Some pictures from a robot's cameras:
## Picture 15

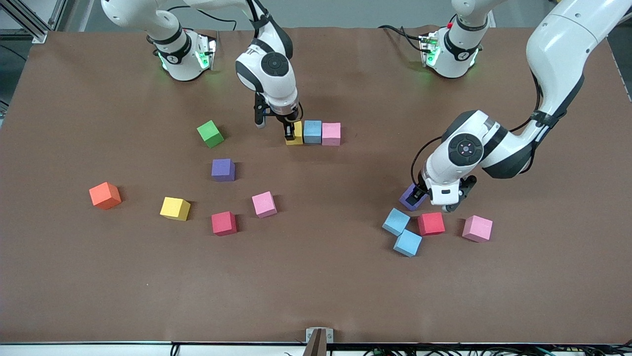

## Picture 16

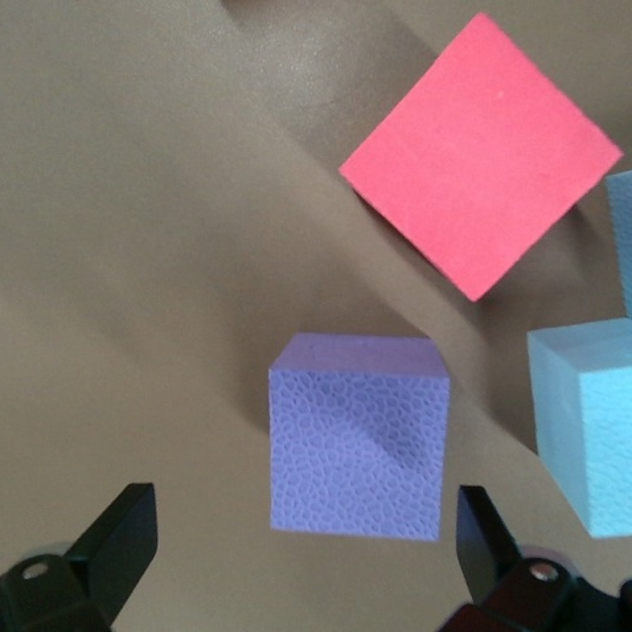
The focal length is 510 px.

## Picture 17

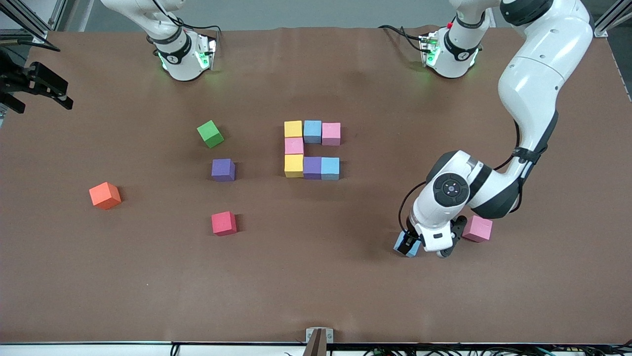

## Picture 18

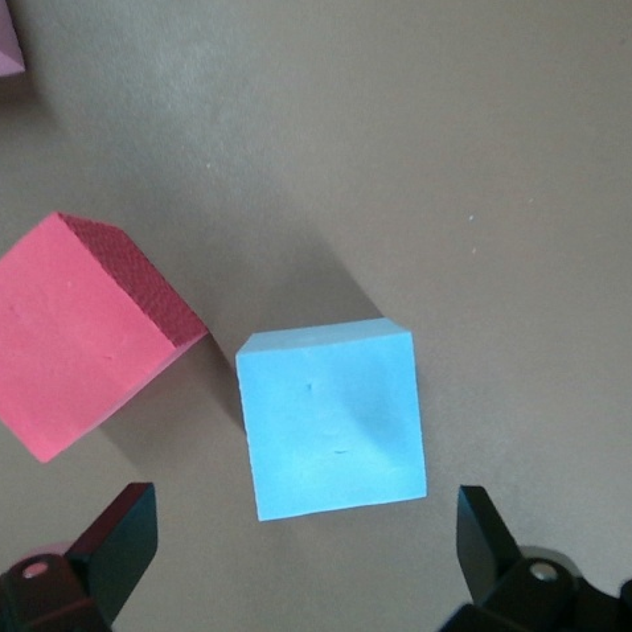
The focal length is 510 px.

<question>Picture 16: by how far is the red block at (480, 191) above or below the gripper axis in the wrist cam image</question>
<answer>10.2 cm up</answer>
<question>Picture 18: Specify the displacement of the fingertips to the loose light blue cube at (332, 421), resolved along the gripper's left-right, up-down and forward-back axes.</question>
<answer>0.8 cm to the right, then 2.6 cm up, then 1.5 cm forward</answer>
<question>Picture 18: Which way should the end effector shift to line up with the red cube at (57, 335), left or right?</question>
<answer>Left</answer>
